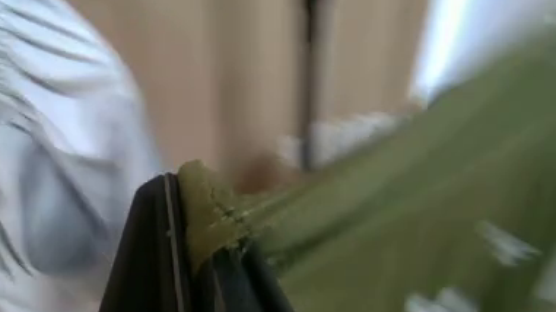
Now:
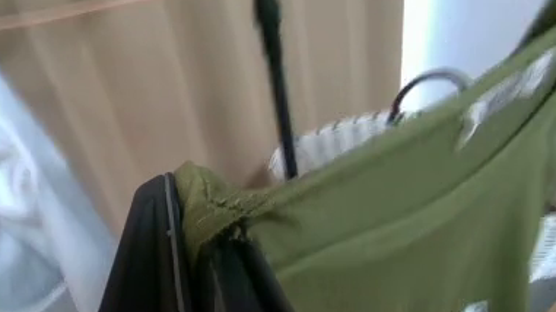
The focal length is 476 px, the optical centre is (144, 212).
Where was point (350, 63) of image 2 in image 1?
[374, 58]
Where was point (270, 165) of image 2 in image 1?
[280, 151]
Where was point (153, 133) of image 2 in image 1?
[164, 105]
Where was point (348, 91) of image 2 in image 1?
[366, 87]
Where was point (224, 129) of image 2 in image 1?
[236, 110]
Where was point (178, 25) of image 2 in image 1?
out of view
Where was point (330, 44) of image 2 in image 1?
[358, 36]
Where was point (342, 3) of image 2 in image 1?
out of view
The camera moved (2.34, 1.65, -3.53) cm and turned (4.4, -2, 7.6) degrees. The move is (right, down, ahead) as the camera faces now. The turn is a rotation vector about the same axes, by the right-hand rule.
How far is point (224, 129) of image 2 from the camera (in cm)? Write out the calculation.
Match in image 1: (236, 110)
Lens distortion: small
Corrected for the turn = (236, 110) rotated by (-4.4, 2, -7.6) degrees = (240, 135)
Disparity in x = 240 - 224 = 16 px
Pixels from centre = 240 - 144 = 96 px
Depth = (focal length * move right - pixels from centre * move ahead) / disparity = (476 * 2.34 - 96 * (-3.53)) / 16 = (1113.84 - (-338.88)) / 16 = 1452.72 / 16 = 90.8 cm
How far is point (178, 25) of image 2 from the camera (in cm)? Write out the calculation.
Match in image 1: out of view, so can't triangulate
Depth: about 75.3 cm
